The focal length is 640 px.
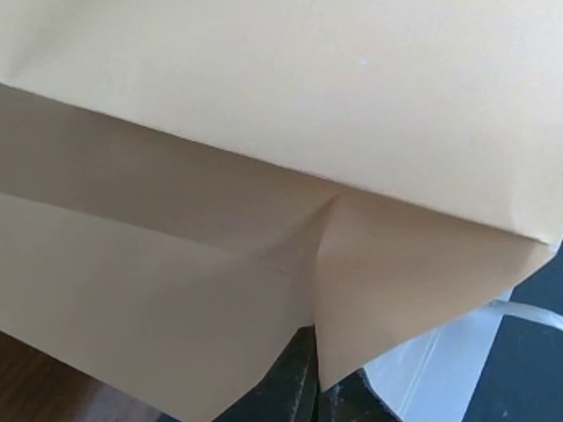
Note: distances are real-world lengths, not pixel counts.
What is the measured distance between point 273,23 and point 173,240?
6.3 cm

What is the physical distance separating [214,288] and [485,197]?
76 mm

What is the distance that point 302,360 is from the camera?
0.118m

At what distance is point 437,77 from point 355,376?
52 mm

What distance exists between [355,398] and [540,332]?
1.340 ft

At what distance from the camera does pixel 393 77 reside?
0.294 ft

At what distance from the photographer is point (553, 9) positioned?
0.287ft

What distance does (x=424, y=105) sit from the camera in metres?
0.088

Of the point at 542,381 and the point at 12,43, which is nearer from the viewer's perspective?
the point at 12,43

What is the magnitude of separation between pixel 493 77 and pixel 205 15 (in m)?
0.043

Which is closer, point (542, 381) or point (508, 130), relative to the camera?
point (508, 130)

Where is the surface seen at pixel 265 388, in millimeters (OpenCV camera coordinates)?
(-3, 29, 104)

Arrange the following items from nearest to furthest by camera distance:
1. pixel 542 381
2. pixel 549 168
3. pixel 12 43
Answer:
pixel 549 168 < pixel 12 43 < pixel 542 381

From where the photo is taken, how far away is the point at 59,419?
11.07 inches

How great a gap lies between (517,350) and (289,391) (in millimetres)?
383

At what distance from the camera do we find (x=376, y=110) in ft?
0.291

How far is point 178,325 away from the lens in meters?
0.159

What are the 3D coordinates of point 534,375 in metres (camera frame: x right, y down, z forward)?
(0.184, 0.119, 0.443)

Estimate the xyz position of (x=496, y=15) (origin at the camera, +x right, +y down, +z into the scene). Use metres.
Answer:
(0.030, -0.028, 0.088)

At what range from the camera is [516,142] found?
84mm

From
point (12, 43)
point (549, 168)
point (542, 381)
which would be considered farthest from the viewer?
point (542, 381)

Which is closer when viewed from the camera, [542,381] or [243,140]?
[243,140]

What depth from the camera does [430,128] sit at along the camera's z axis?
0.285ft
